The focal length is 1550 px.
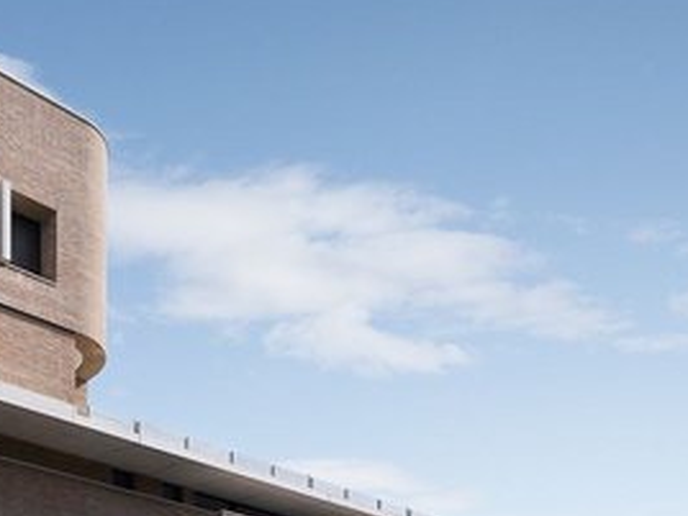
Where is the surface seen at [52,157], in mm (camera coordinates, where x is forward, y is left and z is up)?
(52458, 9876, 3474)

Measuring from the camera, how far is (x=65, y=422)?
161 feet

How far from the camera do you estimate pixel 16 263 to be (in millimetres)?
50916

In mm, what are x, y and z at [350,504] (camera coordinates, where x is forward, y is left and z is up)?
(67317, -319, -10643)

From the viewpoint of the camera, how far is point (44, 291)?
168ft

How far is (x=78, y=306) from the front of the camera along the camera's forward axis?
52.9 metres

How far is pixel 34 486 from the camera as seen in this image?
50.5 m

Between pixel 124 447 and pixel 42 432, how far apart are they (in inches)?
145

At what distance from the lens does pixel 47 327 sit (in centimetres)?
5130

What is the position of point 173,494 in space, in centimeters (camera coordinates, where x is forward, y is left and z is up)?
(5886, 645, -904)

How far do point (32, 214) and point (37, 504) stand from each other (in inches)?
388

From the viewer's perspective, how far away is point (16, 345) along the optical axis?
49.6 meters

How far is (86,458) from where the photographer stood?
54.3 meters

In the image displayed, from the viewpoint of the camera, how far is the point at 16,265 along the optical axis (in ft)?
164

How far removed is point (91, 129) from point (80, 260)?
499 cm
